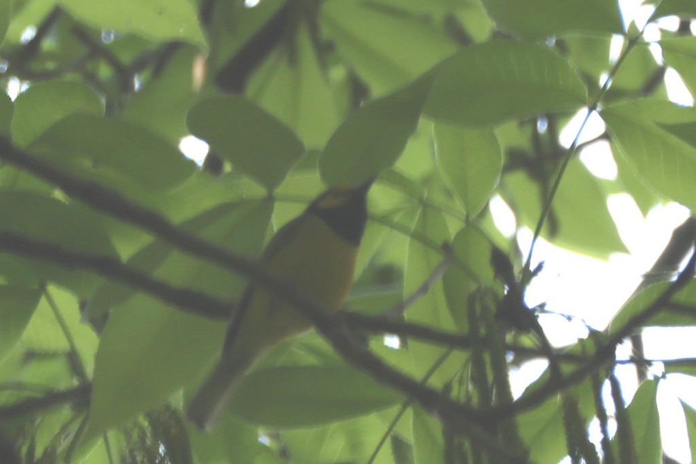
> longest dimension the small yellow bird at pixel column 304, row 270
1: 6.6 centimeters
2: 14.2 centimeters
2
> open gripper how much for the small yellow bird at pixel column 304, row 270?
1: 2.0 centimeters
2: 0.5 centimeters
3: 4.2 centimeters
4: 1.0 centimeters
3
> Whats the length of the broad green leaf at pixel column 170, row 331
1: 10.3 centimeters
2: 5.1 centimeters
3: 21.1 centimeters
1
> quick check: the broad green leaf at pixel column 170, row 331 or the small yellow bird at pixel column 304, row 270 closer to cam?
1: the broad green leaf
2: the small yellow bird
1
> Q: distance between the broad green leaf at pixel column 170, row 331 and the small yellow bird at pixel column 304, row 270?
1: 34.2 centimeters
2: 65.2 centimeters
3: 124.2 centimeters
4: 18.0 centimeters
4
